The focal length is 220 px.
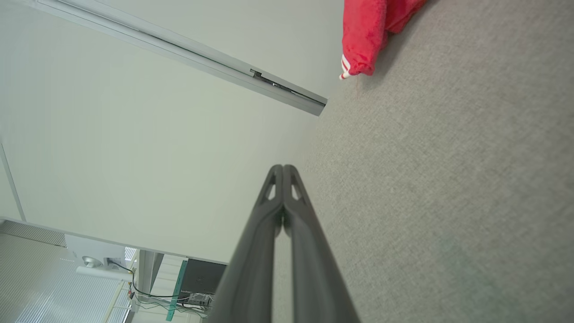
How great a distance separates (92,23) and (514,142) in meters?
0.828

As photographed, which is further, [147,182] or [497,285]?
[147,182]

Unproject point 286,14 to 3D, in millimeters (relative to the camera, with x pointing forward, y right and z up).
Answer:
(565, 1, 369)

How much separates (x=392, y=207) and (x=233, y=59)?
593 mm

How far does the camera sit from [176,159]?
0.797 m

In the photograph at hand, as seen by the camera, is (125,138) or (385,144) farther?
(125,138)

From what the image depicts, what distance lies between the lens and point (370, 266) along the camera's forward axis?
18.1 cm

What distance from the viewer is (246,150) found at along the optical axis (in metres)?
0.797

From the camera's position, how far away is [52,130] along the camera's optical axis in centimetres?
69.8

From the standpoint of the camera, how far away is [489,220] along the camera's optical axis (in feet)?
0.386

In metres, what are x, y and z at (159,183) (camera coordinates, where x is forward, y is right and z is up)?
(0.856, -0.496, -0.104)

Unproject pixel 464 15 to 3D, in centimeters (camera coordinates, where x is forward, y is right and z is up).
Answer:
(17.0, 14.3, 11.4)

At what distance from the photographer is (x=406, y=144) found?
0.609ft

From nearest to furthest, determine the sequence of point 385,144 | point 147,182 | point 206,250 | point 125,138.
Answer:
point 385,144
point 125,138
point 147,182
point 206,250

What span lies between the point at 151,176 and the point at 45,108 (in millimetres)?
377

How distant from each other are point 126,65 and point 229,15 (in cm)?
32.7

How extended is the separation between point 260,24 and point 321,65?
201 millimetres

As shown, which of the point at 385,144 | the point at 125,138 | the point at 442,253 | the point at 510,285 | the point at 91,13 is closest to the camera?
the point at 510,285

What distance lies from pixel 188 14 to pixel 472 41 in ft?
2.024

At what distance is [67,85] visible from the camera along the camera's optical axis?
0.628m

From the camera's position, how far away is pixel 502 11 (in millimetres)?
142

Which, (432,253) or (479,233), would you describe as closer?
(479,233)

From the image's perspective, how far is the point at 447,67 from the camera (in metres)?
0.170
